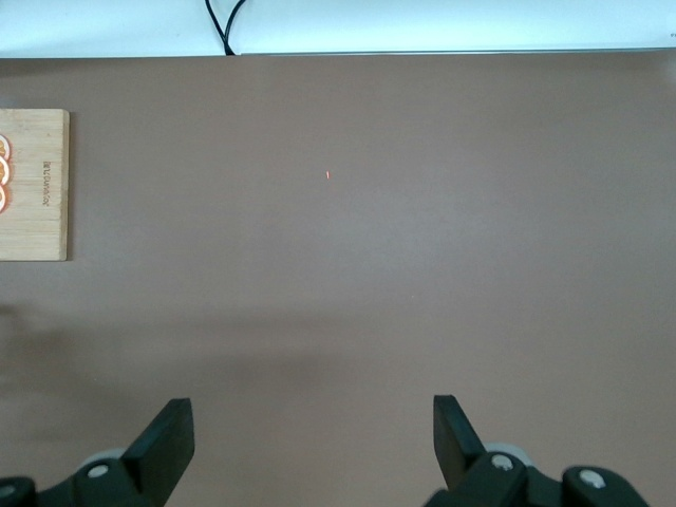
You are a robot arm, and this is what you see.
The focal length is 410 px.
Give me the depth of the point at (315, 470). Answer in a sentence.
From the viewpoint of this photo, the point at (315, 470) is 62.5 centimetres away.
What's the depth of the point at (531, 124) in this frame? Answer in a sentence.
The camera sees the point at (531, 124) at a depth of 63.5 centimetres.
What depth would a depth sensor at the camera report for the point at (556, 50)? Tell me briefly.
The camera depth at the point at (556, 50) is 63.7 centimetres.
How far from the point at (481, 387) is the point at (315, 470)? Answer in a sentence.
The distance of the point at (315, 470) from the point at (481, 387) is about 28.5 centimetres.
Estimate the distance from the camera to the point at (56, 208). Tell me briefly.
The depth of the point at (56, 208) is 63.8 centimetres.
